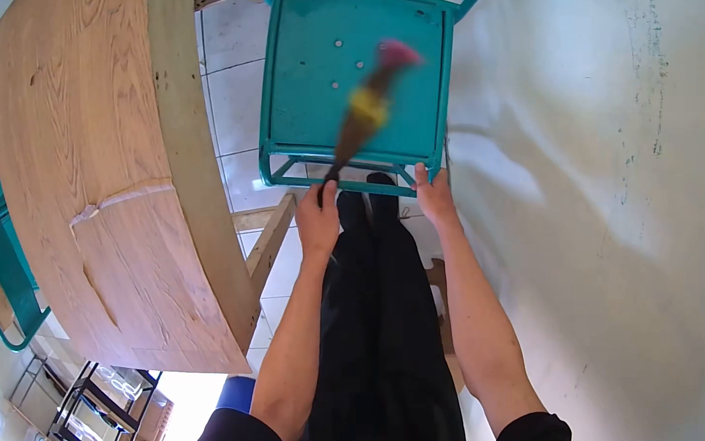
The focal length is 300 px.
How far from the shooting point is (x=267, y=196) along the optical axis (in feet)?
3.26

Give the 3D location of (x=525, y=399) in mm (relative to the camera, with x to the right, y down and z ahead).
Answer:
(174, 174, 222)

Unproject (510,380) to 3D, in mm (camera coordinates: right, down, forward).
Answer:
(165, 162, 247)

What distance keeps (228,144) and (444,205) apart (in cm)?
77.0

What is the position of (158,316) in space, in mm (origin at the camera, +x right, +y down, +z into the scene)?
(-296, 133, 365)

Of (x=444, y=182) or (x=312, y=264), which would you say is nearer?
(x=312, y=264)

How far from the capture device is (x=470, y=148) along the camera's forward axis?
0.77 meters

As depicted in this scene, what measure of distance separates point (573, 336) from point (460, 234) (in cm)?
26.3

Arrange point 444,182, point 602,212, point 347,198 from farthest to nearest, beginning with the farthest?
point 347,198, point 444,182, point 602,212

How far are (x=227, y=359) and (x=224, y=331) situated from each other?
62 millimetres

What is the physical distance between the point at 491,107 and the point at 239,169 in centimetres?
79.9

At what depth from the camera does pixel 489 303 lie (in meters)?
0.34

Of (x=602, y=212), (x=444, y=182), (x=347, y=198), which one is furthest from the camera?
(x=347, y=198)

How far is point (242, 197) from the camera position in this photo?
1.01 metres

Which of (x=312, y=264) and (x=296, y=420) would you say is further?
(x=312, y=264)

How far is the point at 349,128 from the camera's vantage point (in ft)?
1.59

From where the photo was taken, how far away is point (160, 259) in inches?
12.95

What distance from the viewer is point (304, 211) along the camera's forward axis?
19.09 inches

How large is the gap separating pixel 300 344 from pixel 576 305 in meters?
0.42

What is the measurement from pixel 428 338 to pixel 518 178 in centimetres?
37.8

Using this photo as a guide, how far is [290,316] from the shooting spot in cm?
39.3

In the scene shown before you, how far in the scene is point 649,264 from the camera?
0.22 m
